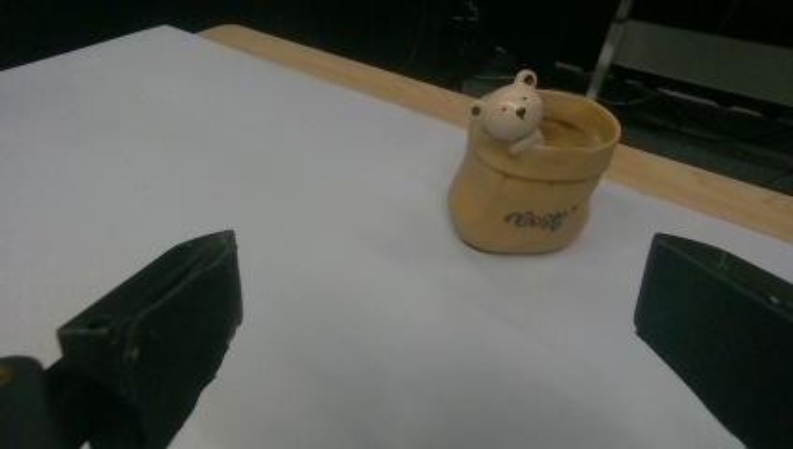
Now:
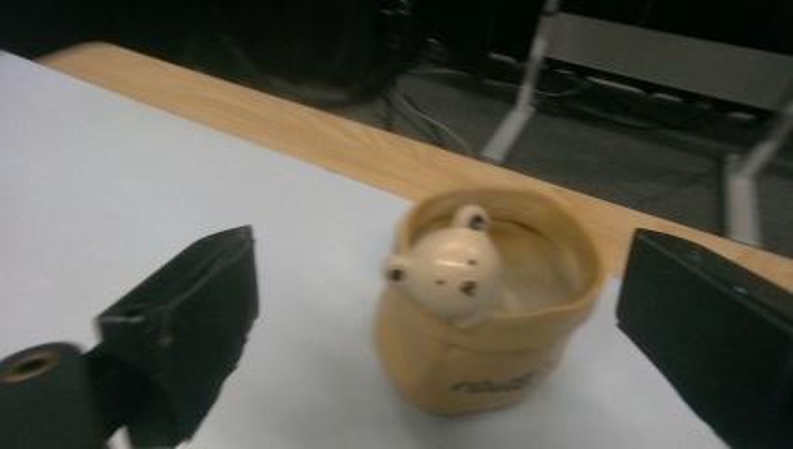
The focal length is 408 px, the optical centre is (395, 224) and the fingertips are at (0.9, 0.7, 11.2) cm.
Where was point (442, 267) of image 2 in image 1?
[505, 104]
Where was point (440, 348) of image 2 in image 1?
[498, 180]
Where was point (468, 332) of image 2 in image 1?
[518, 159]
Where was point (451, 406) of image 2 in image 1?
[503, 242]
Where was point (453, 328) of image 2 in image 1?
[508, 156]
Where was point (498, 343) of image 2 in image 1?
[539, 172]
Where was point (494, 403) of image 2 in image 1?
[536, 245]
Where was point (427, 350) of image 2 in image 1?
[489, 183]
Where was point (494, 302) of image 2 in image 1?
[537, 137]
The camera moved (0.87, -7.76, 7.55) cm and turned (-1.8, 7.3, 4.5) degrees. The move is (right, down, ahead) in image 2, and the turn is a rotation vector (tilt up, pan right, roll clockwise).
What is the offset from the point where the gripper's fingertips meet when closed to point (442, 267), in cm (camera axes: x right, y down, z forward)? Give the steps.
Same point in image 1: (505, 104)
Lens distortion: small
Corrected for the turn = (505, 104) rotated by (1.8, -7.3, -4.5) degrees = (442, 87)
Parallax in y = 87 - 267 = -180 px
Pixels from centre = 87 - 224 = -137 px
Depth = (focal length * move down - pixels from centre * move ahead) / parallax = (408 * (-7.76) - (-137) * 7.55) / (-180) = (-3166.08 - (-1034.35)) / (-180) = -2131.73 / (-180) = 11.8 cm
Right of the camera = (x - centre x) * depth / focal length = (442 - 395) * 11.8 / 408 = 1.4 cm
Down from the camera = (y - centre y) * depth / focal length = (267 - 224) * 11.8 / 408 = 1.2 cm
Offset = (right, down, depth) - fingertips = (1.4, 1.2, 11.8) - (0.9, 0.7, 11.2) = (0.5, 0.5, 0.6) cm
Is that point where the fingertips would close? yes
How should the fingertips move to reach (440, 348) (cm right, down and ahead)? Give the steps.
Same point in image 1: (498, 180)
Lens distortion: small
Corrected for the turn = (498, 180) rotated by (1.8, -7.3, -4.5) degrees = (440, 162)
Parallax in y = 162 - 348 = -186 px
Pixels from centre = 162 - 224 = -62 px
Depth = (focal length * move down - pixels from centre * move ahead) / parallax = (408 * (-7.76) - (-62) * 7.55) / (-186) = (-3166.08 - (-468.1)) / (-186) = -2697.98 / (-186) = 14.5 cm
Right of the camera = (x - centre x) * depth / focal length = (440 - 395) * 14.5 / 408 = 1.6 cm
Down from the camera = (y - centre y) * depth / focal length = (348 - 224) * 14.5 / 408 = 4.4 cm
Offset = (right, down, depth) - fingertips = (1.6, 4.4, 14.5) - (0.9, 0.7, 11.2) = (0.7, 3.7, 3.3) cm
Is that point where the fingertips would close? no
